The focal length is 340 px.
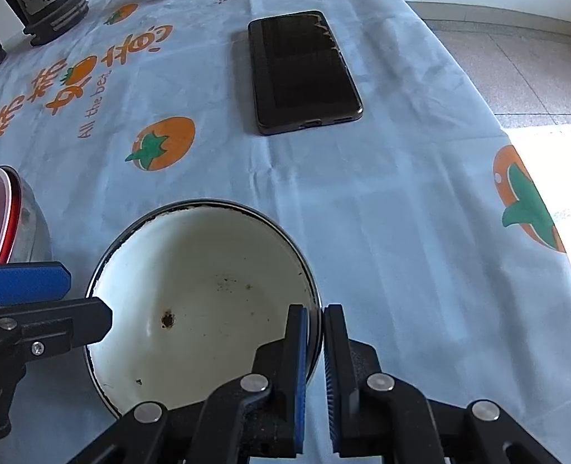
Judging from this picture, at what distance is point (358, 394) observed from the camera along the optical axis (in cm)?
7.7

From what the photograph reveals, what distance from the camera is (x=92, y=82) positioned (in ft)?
1.015

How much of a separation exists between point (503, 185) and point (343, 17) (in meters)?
0.235

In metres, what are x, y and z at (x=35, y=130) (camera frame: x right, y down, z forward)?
(-0.278, -0.109, 0.291)

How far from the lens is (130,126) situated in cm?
25.8

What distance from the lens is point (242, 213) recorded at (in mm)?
148

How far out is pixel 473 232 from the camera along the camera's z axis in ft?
0.582

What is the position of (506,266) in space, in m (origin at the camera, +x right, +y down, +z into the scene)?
(0.124, 0.020, 0.164)

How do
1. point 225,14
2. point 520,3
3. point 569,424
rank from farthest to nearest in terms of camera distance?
point 520,3
point 225,14
point 569,424

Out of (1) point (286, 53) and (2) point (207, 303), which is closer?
(2) point (207, 303)

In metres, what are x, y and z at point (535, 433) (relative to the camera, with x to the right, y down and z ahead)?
(0.128, 0.107, 0.120)

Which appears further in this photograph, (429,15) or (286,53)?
(429,15)

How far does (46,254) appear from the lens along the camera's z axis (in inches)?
6.98

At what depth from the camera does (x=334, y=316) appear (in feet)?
0.365

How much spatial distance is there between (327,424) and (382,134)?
0.180 metres

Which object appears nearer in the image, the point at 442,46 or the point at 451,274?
the point at 451,274

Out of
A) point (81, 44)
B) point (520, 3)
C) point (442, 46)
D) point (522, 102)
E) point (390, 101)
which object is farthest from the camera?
point (520, 3)

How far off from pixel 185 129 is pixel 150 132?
0.106ft

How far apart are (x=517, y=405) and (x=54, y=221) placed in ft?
1.078

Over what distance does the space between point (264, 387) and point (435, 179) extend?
0.557ft

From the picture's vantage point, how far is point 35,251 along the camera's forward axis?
6.43 inches

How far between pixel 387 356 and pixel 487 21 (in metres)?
2.357

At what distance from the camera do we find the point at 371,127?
0.222 m
